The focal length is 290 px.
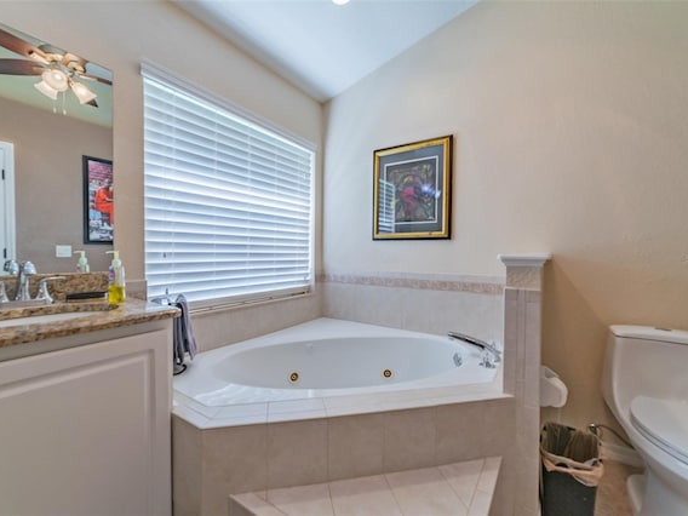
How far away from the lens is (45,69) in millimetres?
1230

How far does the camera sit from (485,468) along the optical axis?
124cm

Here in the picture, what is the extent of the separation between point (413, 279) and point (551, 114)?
53.7 inches

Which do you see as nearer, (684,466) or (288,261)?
(684,466)

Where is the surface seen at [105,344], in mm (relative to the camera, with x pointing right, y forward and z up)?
(-789, 968, -287)

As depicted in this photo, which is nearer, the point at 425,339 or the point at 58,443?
the point at 58,443

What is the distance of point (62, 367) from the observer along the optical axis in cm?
88

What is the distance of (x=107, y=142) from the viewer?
140cm

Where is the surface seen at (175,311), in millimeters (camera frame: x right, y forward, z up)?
(-663, 1148, -211)

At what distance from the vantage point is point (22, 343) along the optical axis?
807 mm

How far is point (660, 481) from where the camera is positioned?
128cm

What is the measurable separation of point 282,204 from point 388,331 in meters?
1.34

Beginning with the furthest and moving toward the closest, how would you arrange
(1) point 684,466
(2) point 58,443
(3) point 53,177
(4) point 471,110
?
(4) point 471,110, (3) point 53,177, (1) point 684,466, (2) point 58,443

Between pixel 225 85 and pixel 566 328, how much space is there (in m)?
2.63

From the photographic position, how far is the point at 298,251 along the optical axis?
8.65 feet

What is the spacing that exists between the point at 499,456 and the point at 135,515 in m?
1.46

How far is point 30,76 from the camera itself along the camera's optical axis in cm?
119

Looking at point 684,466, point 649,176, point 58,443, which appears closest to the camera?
point 58,443

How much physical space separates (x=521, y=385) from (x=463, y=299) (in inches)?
31.6

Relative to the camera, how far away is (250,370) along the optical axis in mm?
1868

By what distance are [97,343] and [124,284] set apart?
45 cm

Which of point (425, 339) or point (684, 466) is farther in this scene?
point (425, 339)

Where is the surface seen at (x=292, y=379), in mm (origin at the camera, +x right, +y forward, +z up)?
(-356, 2028, -840)
